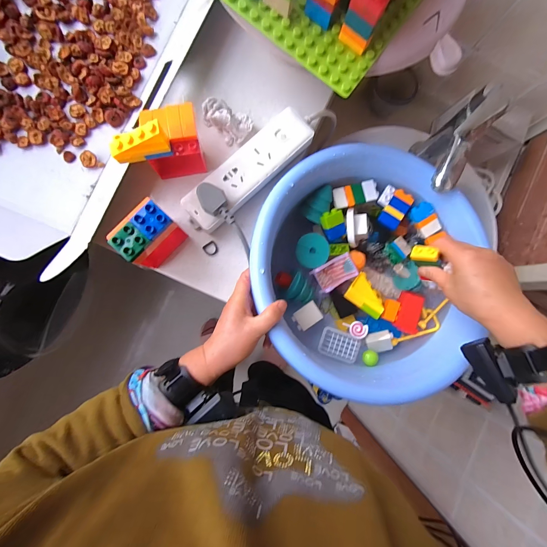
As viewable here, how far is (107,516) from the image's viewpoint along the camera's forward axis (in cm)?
20.5

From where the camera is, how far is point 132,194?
1.203ft

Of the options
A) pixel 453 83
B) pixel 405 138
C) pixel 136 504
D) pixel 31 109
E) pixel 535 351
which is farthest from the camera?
pixel 453 83

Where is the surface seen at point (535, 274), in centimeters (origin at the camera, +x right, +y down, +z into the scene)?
(44.7, 0.2, 48.5)

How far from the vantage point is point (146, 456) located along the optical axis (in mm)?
269

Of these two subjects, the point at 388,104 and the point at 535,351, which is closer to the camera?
the point at 535,351

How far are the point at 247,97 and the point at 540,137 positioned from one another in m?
0.666

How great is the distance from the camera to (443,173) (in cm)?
42.0

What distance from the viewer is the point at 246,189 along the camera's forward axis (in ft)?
1.235

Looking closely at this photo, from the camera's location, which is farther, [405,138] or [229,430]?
[405,138]

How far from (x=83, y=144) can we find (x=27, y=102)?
0.271ft

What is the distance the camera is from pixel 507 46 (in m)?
0.529

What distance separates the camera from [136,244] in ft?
0.979

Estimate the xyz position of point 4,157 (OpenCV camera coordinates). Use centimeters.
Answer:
(-35.6, -15.4, 37.6)

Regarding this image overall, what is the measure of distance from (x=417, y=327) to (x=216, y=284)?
0.323 meters

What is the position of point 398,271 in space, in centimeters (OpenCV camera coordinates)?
(20.1, -0.3, 45.5)

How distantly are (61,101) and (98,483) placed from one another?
1.492 feet

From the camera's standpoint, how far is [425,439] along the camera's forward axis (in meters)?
0.782

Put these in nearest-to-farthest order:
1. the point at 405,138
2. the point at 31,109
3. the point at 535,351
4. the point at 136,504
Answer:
the point at 136,504
the point at 535,351
the point at 31,109
the point at 405,138

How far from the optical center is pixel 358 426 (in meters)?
1.103

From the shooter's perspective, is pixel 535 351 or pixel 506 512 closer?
pixel 535 351

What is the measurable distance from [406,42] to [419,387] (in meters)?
0.425

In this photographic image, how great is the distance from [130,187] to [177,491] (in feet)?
1.083
